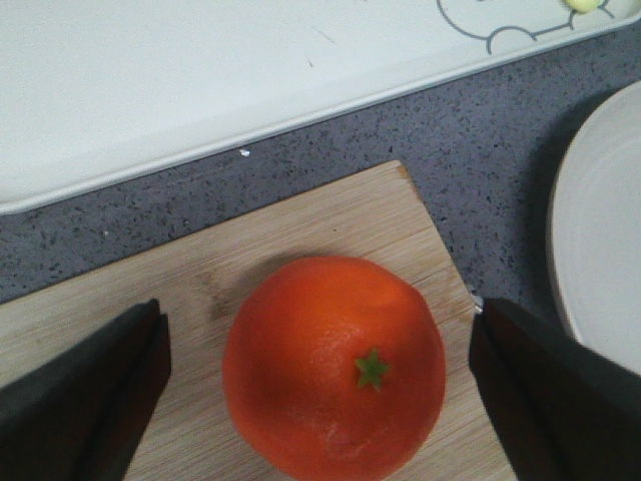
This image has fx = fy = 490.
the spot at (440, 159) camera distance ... 9 inches.
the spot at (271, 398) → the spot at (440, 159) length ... 6 inches.
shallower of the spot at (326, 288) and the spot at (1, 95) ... The spot at (326, 288).
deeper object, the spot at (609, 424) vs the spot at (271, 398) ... The spot at (271, 398).
